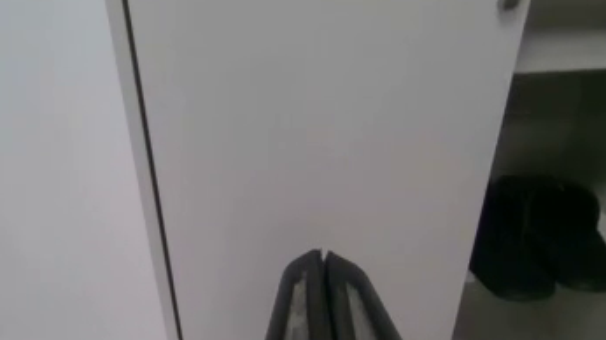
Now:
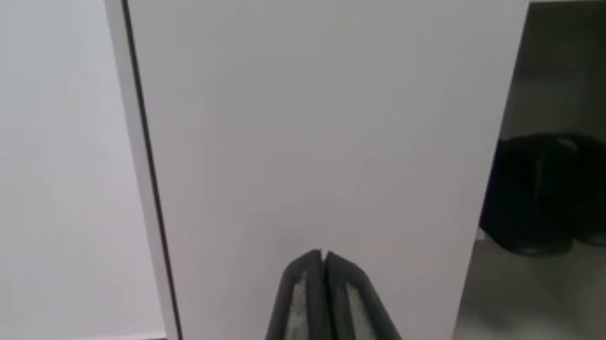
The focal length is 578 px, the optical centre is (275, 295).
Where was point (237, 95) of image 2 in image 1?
[245, 166]
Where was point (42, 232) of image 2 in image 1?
[53, 264]
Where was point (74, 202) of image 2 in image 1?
[84, 236]
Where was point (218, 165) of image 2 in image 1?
[226, 226]
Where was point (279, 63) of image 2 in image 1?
[284, 138]
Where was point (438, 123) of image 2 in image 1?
[430, 187]
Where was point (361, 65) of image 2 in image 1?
[359, 138]
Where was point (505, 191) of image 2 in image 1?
[495, 234]
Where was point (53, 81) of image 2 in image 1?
[66, 125]
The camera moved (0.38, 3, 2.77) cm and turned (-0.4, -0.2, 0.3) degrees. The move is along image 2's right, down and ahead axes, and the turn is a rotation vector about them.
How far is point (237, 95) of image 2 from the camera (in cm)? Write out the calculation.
Match in image 1: (245, 166)
Lens distortion: small
Without the rotation = (245, 166) rotated by (0.4, 0.2, -0.3) degrees = (246, 162)
Parallax in y = 162 - 95 = 67 px
Pixels from centre = 162 - 295 = -133 px
Depth = (focal length × move down - pixels from centre × move ahead) / parallax = (578 × 3 - (-133) × 2.77) / 67 = (1734 - (-368.41)) / 67 = 2102.41 / 67 = 31.4 cm
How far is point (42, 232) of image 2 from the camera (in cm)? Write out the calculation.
Match in image 1: (53, 264)
Lens distortion: small
Without the rotation = (53, 264) rotated by (0.4, 0.2, -0.3) degrees = (55, 261)
Parallax in y = 261 - 232 = 29 px
Pixels from centre = 261 - 295 = -34 px
Depth = (focal length × move down - pixels from centre × move ahead) / parallax = (578 × 3 - (-34) × 2.77) / 29 = (1734 - (-94.18)) / 29 = 1828.18 / 29 = 63.0 cm
